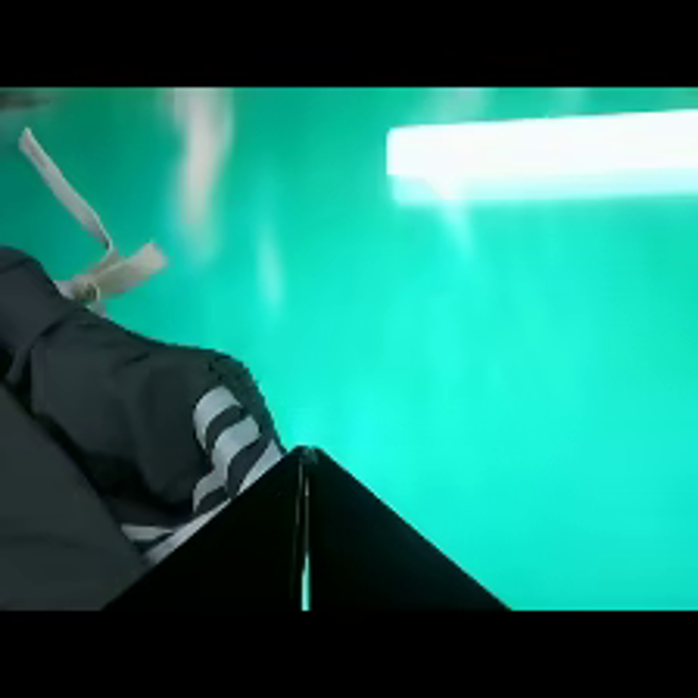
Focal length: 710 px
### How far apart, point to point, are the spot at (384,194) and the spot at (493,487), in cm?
~16.0cm

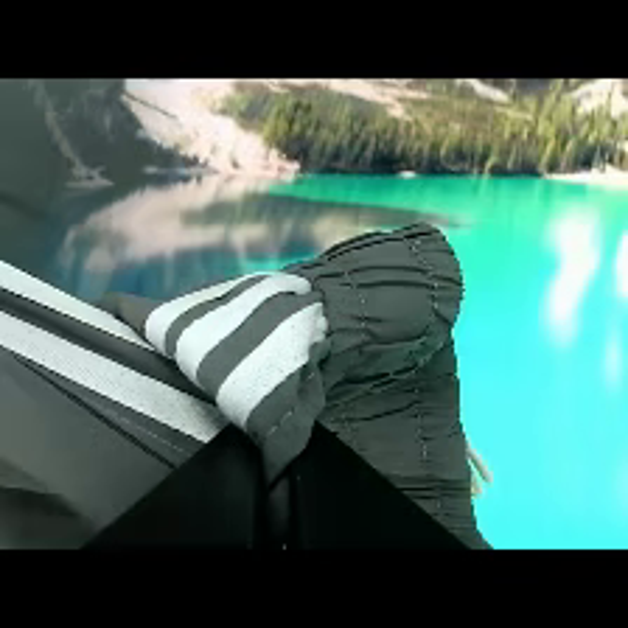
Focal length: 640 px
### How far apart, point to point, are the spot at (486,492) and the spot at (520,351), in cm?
~11.9cm

